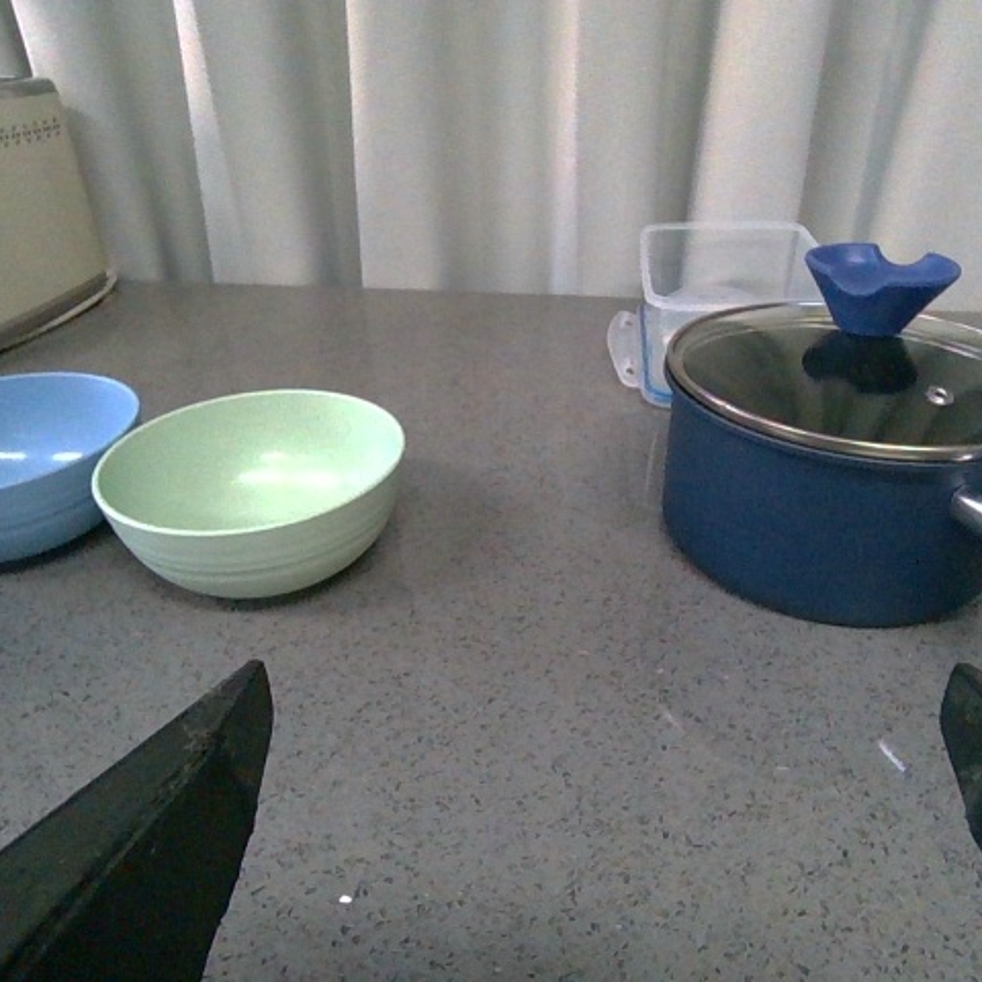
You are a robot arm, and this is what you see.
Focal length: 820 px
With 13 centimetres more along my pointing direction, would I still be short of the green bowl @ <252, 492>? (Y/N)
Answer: Y
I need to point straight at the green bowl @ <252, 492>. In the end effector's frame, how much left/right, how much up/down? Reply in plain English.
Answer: In the gripper frame, pointing the fingers straight at the green bowl @ <252, 492> calls for a shift of 15.0 centimetres left and 13.8 centimetres down.
